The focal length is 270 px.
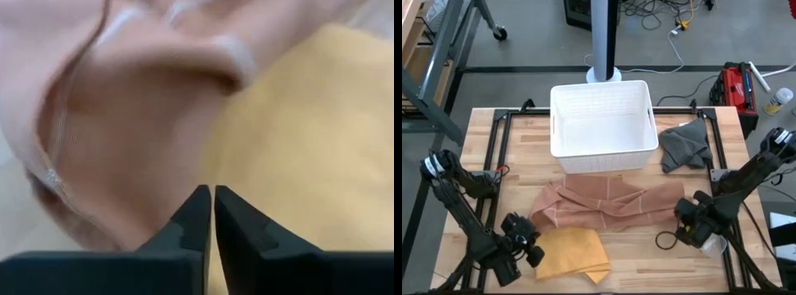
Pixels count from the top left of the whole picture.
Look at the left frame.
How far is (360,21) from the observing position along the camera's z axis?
249 millimetres

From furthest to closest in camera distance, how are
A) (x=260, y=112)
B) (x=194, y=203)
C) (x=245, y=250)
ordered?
(x=260, y=112) → (x=194, y=203) → (x=245, y=250)

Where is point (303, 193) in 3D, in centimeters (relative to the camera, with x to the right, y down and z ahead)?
(7.3, 3.2, 18.4)

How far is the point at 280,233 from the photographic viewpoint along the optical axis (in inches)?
2.61

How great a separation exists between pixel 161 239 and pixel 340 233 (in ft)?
0.530

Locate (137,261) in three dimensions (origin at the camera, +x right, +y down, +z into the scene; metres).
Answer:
(-0.008, 0.015, 0.034)

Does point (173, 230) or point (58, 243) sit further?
point (58, 243)

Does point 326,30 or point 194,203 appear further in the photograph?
point 326,30

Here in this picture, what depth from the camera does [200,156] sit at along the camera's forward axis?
0.577 ft

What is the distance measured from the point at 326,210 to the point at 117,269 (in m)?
0.181

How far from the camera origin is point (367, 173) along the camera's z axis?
196 mm

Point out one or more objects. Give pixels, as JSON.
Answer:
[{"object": "towel", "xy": [121, 164]}]

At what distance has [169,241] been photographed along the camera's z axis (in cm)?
6.2

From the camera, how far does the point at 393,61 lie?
226 millimetres

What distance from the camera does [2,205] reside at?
0.516 ft

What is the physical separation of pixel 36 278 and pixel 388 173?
0.757ft

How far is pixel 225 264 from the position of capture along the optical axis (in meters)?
0.083

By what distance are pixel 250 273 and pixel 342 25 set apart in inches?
9.80
